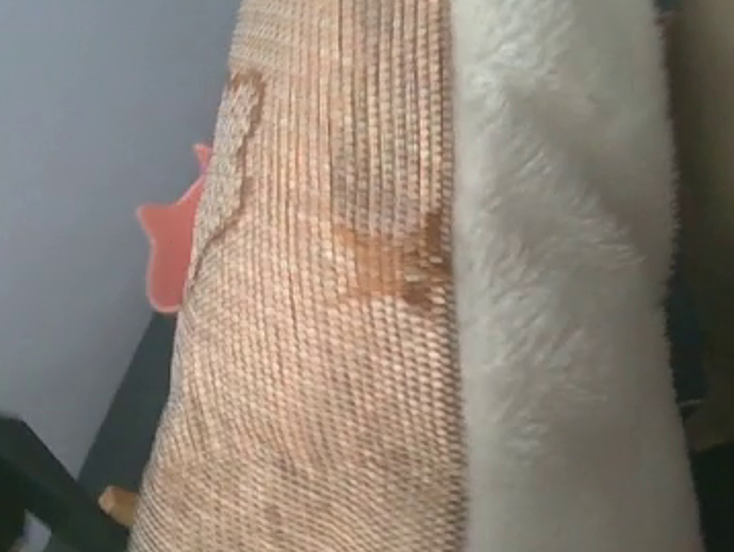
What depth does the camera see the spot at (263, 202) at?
Approximately 13.9 centimeters

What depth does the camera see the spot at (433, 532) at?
Approximately 12.1 centimeters

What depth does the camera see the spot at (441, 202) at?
Approximately 12.5 centimeters

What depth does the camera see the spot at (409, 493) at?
Approximately 12.3 centimeters

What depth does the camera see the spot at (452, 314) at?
Approximately 12.2 centimeters

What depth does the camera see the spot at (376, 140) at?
Approximately 13.0 centimeters

